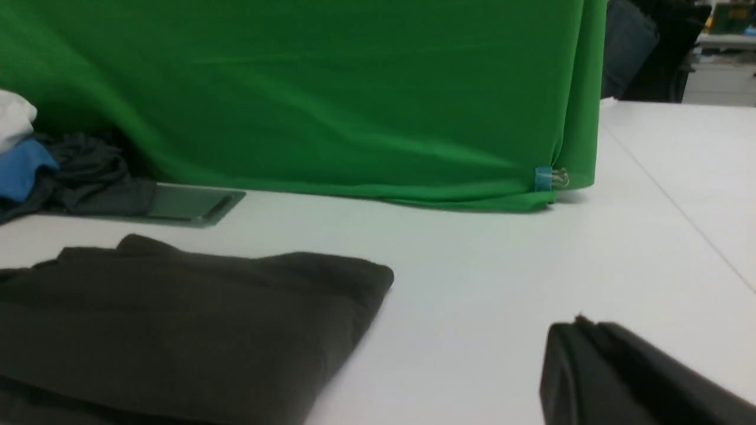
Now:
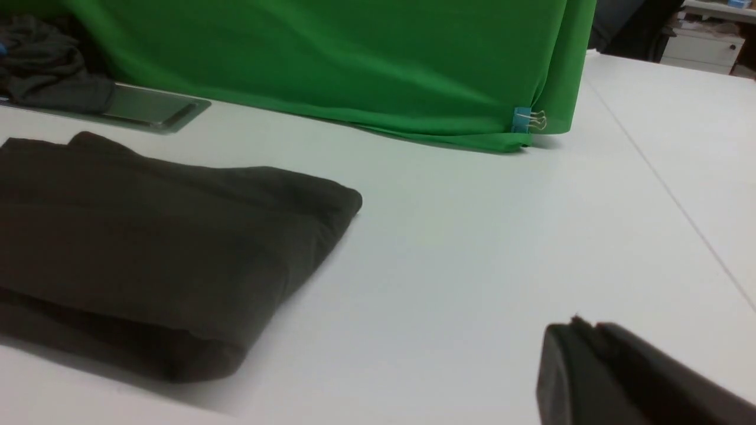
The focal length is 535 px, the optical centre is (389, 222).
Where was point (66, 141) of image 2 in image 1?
[115, 245]
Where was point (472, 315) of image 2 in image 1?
[512, 384]
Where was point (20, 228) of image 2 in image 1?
[77, 336]
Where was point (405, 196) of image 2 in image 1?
[435, 266]
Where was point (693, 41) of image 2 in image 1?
[713, 74]
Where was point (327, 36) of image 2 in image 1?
[348, 121]
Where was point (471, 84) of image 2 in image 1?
[489, 149]
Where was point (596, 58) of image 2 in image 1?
[613, 107]
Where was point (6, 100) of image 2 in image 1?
[60, 211]
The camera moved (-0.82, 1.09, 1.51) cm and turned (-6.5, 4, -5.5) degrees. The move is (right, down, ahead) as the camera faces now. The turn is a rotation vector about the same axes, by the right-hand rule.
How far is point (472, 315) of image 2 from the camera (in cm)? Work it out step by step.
In image 1: (512, 384)
Lens distortion: small
Corrected for the turn = (512, 384) rotated by (6.5, -4, 5.5) degrees = (458, 327)
Disparity in x = 458 − 472 = -14 px
Pixels from centre = 458 − 389 = 69 px
Depth = (focal length × move right − pixels from centre × move ahead) ÷ disparity = (535 × (-0.82) − 69 × 1.51) ÷ (-14) = (-438.7 − 104.19) ÷ (-14) = -542.89 ÷ (-14) = 38.8 cm
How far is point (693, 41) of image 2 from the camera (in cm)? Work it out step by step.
In image 1: (713, 74)
Lens distortion: small
Corrected for the turn = (713, 74) rotated by (6.5, -4, 5.5) degrees = (689, 44)
Disparity in x = 689 − 693 = -4 px, too small to triangulate
Depth ≈ 271.7 cm
